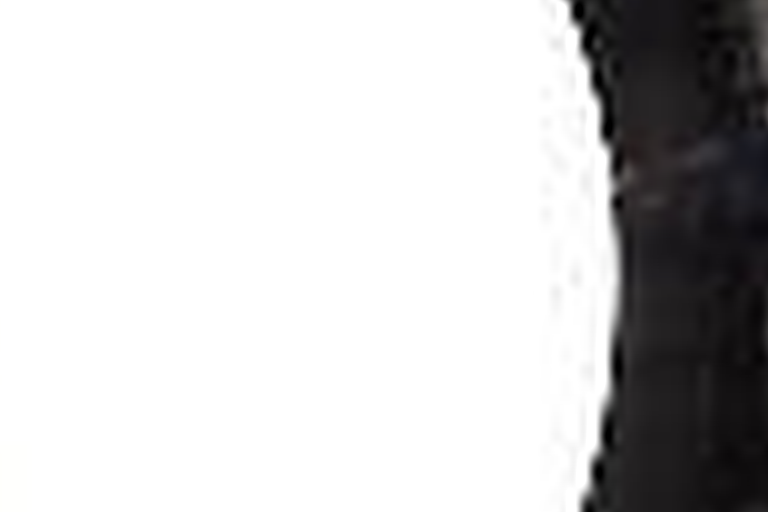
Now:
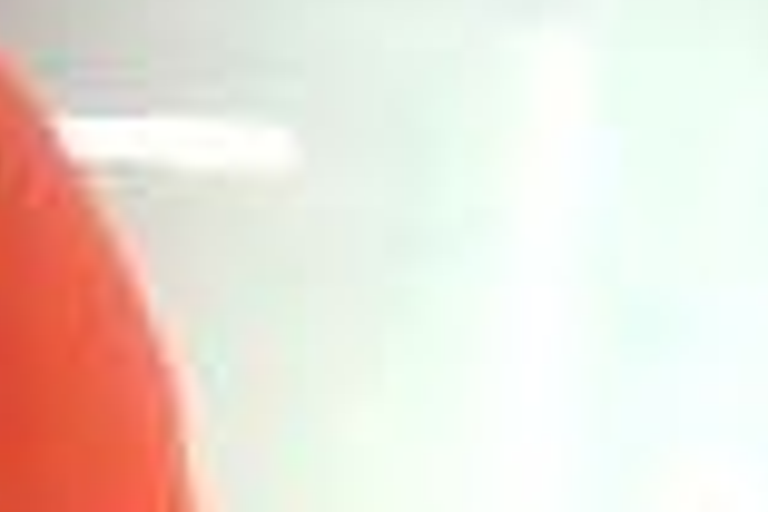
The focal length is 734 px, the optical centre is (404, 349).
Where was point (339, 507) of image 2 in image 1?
[8, 480]
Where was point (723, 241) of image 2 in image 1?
[192, 358]
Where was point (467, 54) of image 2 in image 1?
[42, 306]
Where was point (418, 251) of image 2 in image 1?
[29, 383]
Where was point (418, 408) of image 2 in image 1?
[36, 442]
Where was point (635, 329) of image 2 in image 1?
[141, 404]
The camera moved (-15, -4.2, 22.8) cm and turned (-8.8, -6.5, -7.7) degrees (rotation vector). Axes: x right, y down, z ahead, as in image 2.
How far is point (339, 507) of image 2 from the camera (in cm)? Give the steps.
In image 1: (8, 480)
Lens distortion: too large to triangulate
Depth by eye ~ 13.5 cm
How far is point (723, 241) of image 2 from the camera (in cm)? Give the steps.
In image 1: (192, 358)
Lens distortion: too large to triangulate
Depth by eye ~ 18.0 cm
